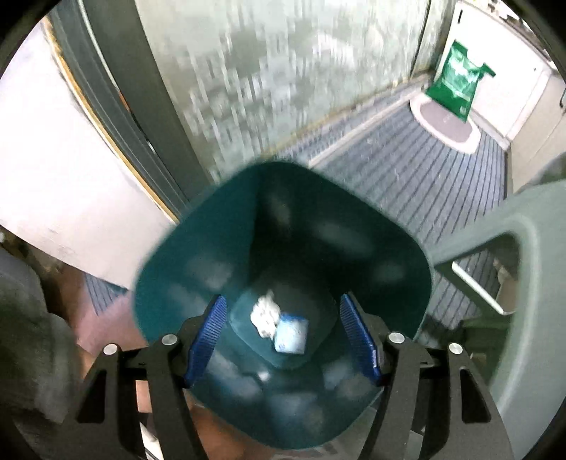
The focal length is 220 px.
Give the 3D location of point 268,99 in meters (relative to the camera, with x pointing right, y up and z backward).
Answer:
(-0.023, 0.223, -0.295)

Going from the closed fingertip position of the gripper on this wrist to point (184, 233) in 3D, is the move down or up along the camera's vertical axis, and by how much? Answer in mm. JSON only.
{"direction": "up", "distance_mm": 41}

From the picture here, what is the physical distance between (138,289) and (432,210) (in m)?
0.667

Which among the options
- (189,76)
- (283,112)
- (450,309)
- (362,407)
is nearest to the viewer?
(362,407)

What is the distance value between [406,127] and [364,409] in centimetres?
87.1

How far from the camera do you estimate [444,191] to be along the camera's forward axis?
531 millimetres

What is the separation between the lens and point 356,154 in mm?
585

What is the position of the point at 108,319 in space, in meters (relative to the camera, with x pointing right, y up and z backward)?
(-0.637, -0.297, -0.564)

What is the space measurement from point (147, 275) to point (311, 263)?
25.5 centimetres

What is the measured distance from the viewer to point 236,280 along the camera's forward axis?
0.368 m

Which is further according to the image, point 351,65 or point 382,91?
point 382,91

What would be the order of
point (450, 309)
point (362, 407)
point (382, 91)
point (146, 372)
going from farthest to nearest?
point (382, 91) → point (450, 309) → point (362, 407) → point (146, 372)

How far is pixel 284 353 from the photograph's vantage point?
0.375 meters

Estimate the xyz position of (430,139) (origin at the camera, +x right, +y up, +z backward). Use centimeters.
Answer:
(56.8, 37.9, -62.6)

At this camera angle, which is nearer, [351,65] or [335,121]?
[351,65]

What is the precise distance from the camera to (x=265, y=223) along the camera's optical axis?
0.985 ft

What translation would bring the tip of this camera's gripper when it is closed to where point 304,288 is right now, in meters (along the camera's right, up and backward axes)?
(0.043, -0.060, -0.289)

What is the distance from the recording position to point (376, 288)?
0.246m

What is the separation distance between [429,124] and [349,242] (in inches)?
33.03

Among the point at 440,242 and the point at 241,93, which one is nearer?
the point at 440,242

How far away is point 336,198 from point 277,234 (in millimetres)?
134

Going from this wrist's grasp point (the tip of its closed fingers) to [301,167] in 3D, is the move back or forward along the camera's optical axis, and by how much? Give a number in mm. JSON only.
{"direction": "forward", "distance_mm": 80}

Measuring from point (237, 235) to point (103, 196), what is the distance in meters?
0.176

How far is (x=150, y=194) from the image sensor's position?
22.5cm

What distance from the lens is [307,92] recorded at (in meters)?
0.339

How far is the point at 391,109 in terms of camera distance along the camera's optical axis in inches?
24.89

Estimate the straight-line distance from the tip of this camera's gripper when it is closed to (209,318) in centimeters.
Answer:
5.2
